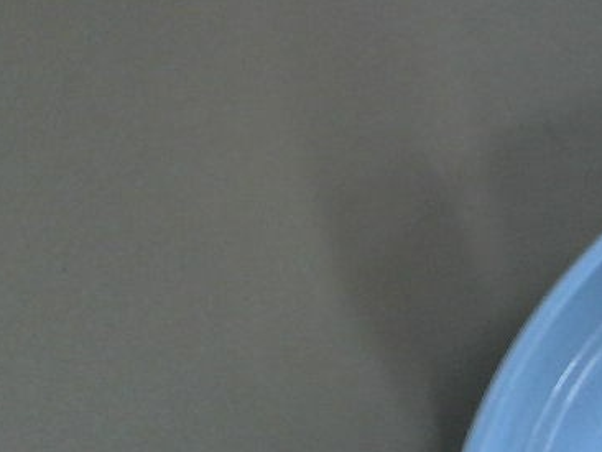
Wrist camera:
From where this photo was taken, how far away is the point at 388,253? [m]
0.169
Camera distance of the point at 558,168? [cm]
16.8
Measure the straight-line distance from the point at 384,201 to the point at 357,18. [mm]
40
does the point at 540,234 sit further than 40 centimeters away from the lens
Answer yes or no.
no
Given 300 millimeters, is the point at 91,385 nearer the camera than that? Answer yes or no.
yes
